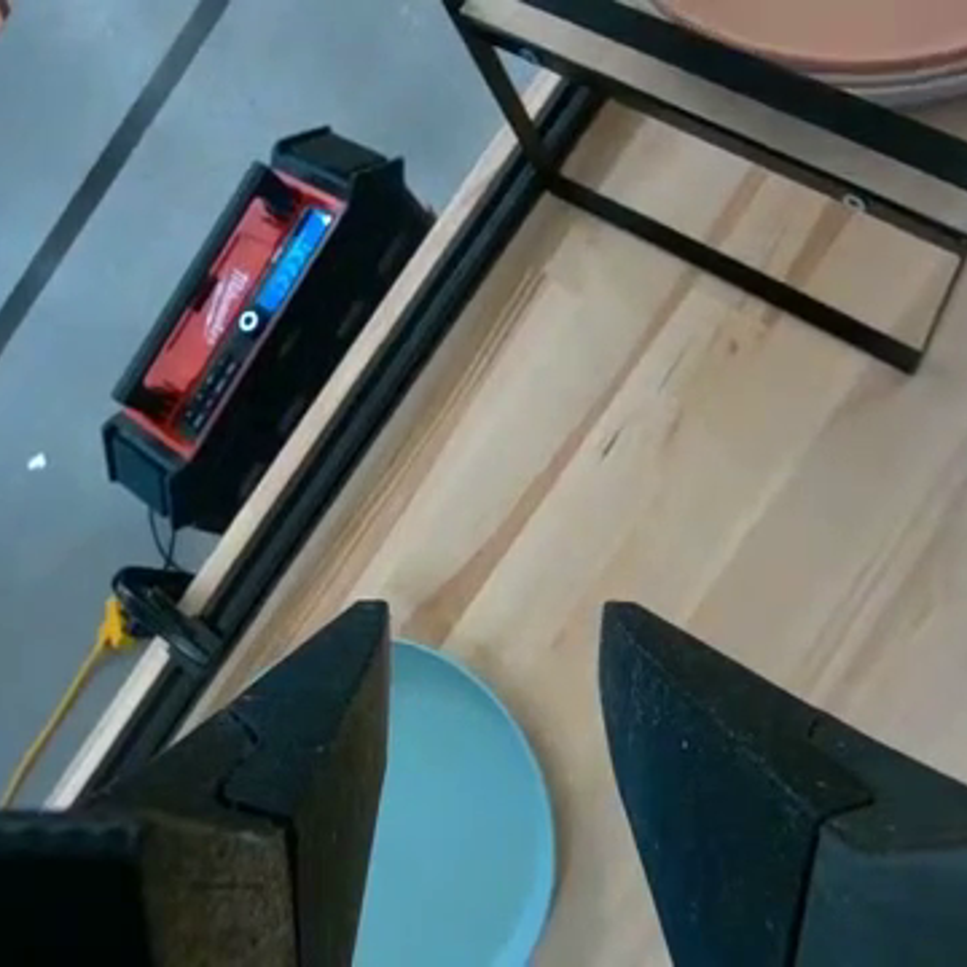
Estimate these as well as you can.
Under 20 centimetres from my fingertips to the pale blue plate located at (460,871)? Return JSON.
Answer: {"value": false}
